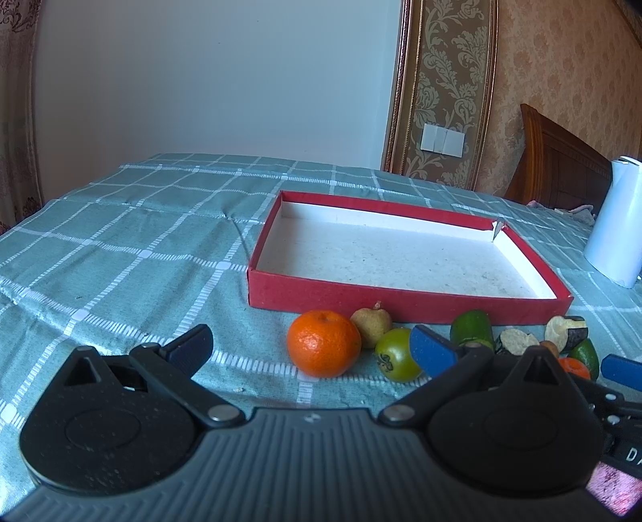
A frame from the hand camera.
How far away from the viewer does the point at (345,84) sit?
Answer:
0.795 m.
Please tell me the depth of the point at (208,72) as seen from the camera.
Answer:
0.733 m.
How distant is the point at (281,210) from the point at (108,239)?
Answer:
0.216 m.
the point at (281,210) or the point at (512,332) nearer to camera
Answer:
The point at (512,332).
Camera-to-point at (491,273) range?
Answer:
0.307 m.
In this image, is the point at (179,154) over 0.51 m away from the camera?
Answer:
Yes.
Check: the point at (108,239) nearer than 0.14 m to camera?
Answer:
No.
